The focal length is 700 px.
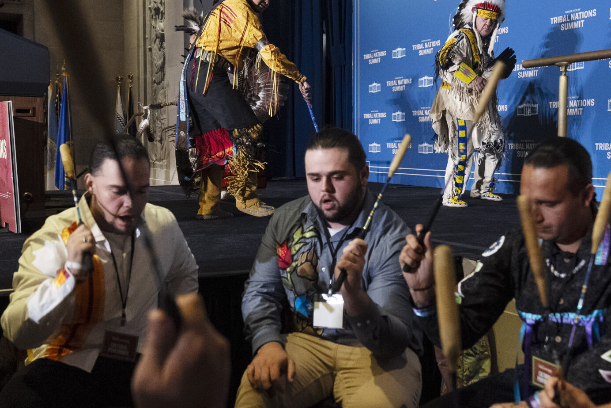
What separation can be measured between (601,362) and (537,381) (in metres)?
0.18

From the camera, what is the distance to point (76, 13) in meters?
0.75

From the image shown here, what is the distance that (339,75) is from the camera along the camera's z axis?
9.08 m

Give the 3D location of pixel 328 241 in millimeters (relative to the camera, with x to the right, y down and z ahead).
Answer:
(89, 139, 2595)

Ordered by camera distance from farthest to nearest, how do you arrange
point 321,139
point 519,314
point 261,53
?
point 261,53 > point 321,139 > point 519,314

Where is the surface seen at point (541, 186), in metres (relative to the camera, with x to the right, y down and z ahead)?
(0.69, -0.05, 1.98)

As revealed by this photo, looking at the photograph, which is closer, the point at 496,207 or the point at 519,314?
the point at 519,314

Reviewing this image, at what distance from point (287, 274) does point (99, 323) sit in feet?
2.19

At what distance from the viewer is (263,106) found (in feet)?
17.7

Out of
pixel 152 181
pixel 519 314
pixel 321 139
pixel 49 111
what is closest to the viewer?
pixel 519 314

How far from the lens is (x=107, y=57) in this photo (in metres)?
11.7

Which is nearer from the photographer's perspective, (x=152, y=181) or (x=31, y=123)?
(x=31, y=123)

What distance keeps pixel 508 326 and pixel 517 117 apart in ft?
12.5

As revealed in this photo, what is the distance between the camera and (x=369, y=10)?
8248mm

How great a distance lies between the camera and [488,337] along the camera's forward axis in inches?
110

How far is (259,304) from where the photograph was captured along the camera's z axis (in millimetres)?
2620

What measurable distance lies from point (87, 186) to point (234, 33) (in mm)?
2937

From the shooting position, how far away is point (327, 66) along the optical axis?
9.38 metres

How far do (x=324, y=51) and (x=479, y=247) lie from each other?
6367mm

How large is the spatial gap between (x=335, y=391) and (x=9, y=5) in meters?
10.3

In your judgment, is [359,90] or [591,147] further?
[359,90]

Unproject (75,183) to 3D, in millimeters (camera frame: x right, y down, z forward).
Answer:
(-743, -65, 2385)

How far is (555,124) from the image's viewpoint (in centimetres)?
569
